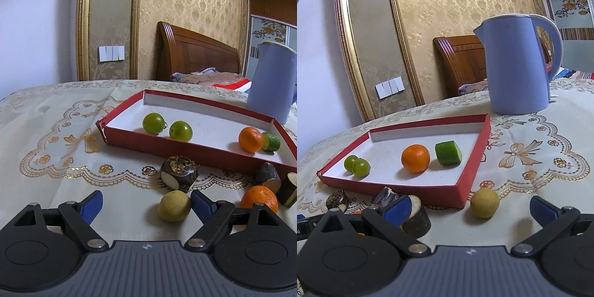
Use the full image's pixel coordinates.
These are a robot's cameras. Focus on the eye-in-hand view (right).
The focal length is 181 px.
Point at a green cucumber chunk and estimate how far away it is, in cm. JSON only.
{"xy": [448, 152], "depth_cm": 24.6}
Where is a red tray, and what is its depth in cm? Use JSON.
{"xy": [473, 169], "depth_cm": 22.1}
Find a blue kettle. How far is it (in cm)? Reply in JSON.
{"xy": [518, 65], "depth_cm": 34.2}
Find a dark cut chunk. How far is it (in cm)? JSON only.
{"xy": [416, 217], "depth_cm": 15.2}
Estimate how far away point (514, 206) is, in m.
0.174
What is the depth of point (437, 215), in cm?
18.6
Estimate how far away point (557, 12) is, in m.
2.337
